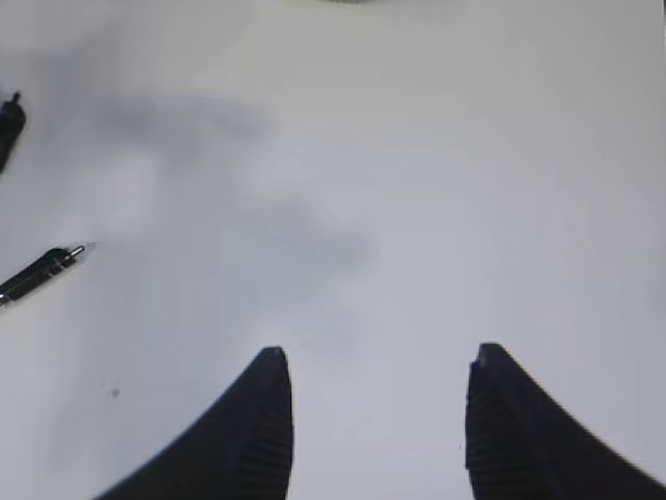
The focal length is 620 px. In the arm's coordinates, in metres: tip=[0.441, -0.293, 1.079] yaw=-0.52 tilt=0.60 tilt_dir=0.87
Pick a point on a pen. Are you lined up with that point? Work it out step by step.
Pen: at (55, 260)
Going straight down, the gripper lands at: (314, 342)
Error right in the picture ≈ -0.164 m
Error up in the picture ≈ 0.053 m
Picture right, in the arm's axes = (cos(yaw), sin(yaw)) = (cos(-0.52), sin(-0.52)) = (0.868, -0.497)
Picture up, in the arm's axes = (-sin(yaw), cos(yaw)) = (0.497, 0.868)
Move = error right × picture right + error up × picture up = -0.164 × (0.868, -0.497) + 0.053 × (0.497, 0.868) = (-0.116, 0.128) m
Goal = tip + move = (0.441, -0.293) + (-0.116, 0.128) = (0.325, -0.165) m
Length of the move = √((-0.116)² + 0.128²) = 0.173 m
Lined up (within 0.02 m)? 0.173 ≥ 0.02, so no
